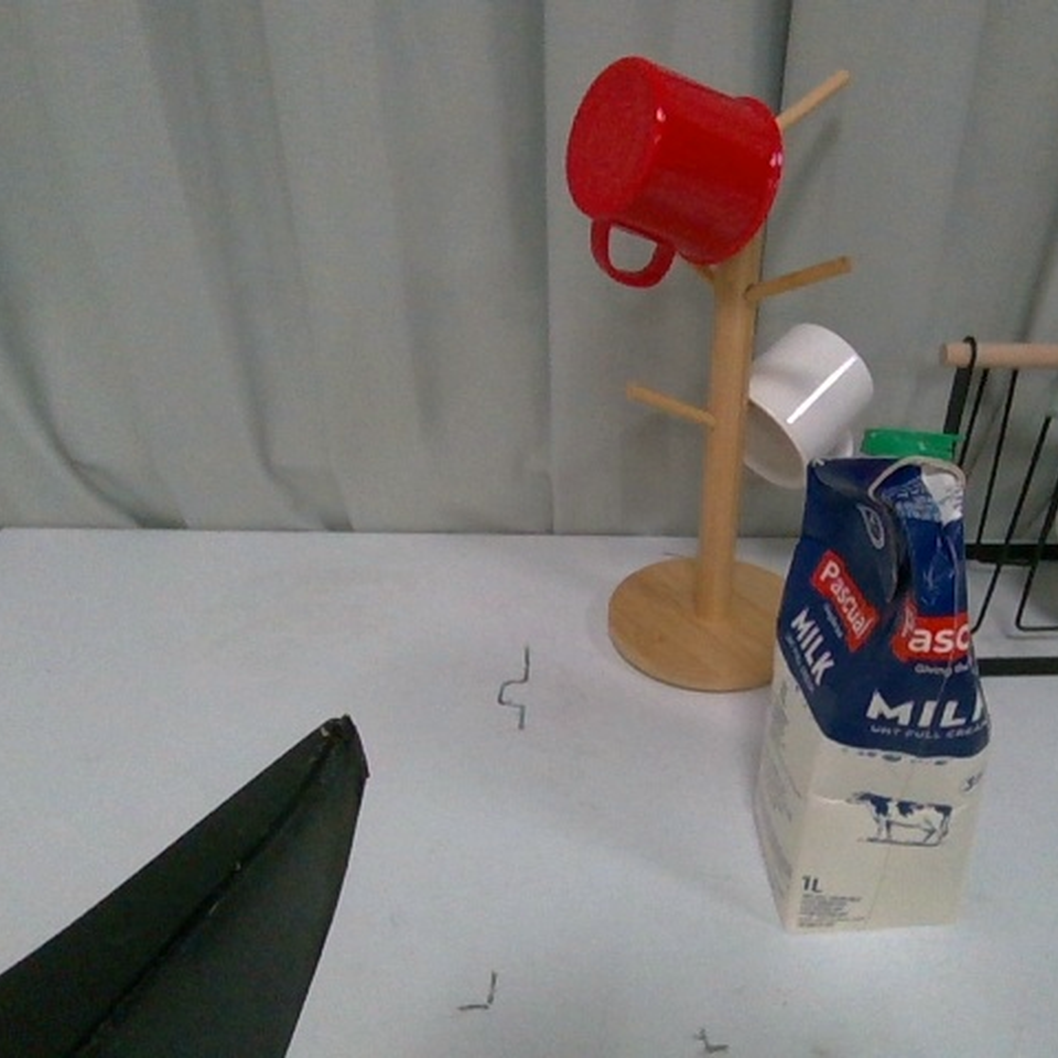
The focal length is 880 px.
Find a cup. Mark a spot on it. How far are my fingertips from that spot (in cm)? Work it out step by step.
Where the fingertips would meet: pixel (703, 728), depth ≈ 10.2 cm
Cup: pixel (673, 159), depth ≈ 34.3 cm
Forward = object depth − fingertip depth = 34.3 − 10.2 = 24.1 cm
Right of the fingertips ≈ 1.0 cm
Down from the fingertips ≈ -17.1 cm
Distance = √(forward² + right² + down²) = √(24.1² + 1.0² + (-17.1)²) = 29.6 cm
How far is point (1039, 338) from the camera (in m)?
0.532
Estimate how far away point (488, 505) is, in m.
0.612
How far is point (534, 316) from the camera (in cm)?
52.6
